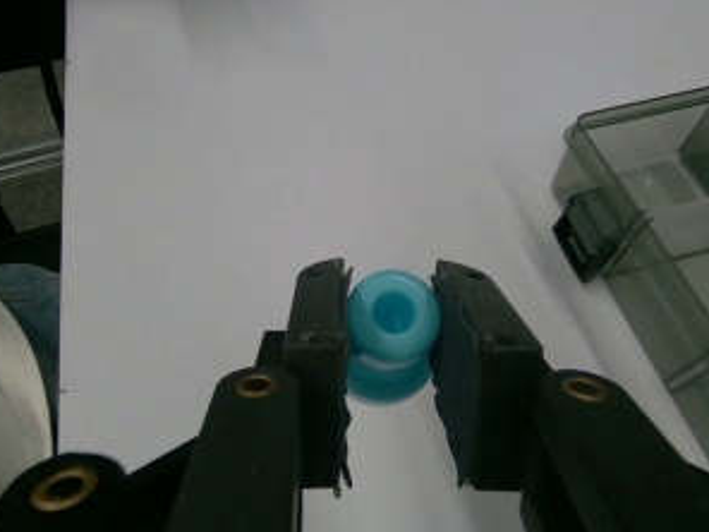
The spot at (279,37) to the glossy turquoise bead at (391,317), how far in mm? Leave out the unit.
255
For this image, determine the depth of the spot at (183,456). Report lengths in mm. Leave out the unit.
67
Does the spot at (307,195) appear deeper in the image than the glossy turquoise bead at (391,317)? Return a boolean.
true
